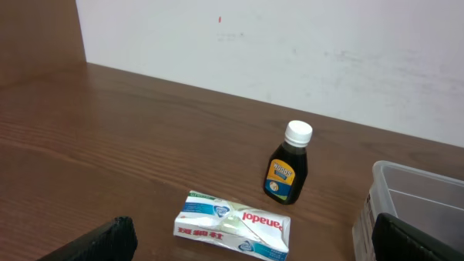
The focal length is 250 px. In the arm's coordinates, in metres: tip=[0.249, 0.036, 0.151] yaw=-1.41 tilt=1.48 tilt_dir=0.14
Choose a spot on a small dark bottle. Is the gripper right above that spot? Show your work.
Small dark bottle: at (287, 172)
Where the gripper would land: below the picture
Error right in the picture ≈ 0.070 m
Error up in the picture ≈ 0.182 m
Picture right, in the arm's axes = (cos(yaw), sin(yaw)) = (cos(-1.41), sin(-1.41)) = (0.160, -0.987)
Picture up, in the arm's axes = (-sin(yaw), cos(yaw)) = (0.987, 0.160)
Move = error right · picture right + error up · picture up = 0.070 · (0.160, -0.987) + 0.182 · (0.987, 0.160) = (0.191, -0.040) m
Goal = tip + move = (0.249, 0.036) + (0.191, -0.040) = (0.440, -0.004) m
Distance to move = √(0.191² + (-0.040)²) = 0.195 m
Lined up (within 0.02 m)? 0.195 ≥ 0.02, so no
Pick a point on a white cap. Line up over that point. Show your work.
White cap: at (297, 135)
Where the gripper would land: below the picture
Error right in the picture ≈ 0.068 m
Error up in the picture ≈ 0.187 m
Picture right, in the arm's axes = (cos(yaw), sin(yaw)) = (cos(-1.41), sin(-1.41)) = (0.160, -0.987)
Picture up, in the arm's axes = (-sin(yaw), cos(yaw)) = (0.987, 0.160)
Move = error right · picture right + error up · picture up = 0.068 · (0.160, -0.987) + 0.187 · (0.987, 0.160) = (0.195, -0.037) m
Goal = tip + move = (0.249, 0.036) + (0.195, -0.037) = (0.444, -0.001) m
Distance to move = √(0.195² + (-0.037)²) = 0.198 m
Lined up before the move (within 0.02 m)? 0.198 ≥ 0.02, so no
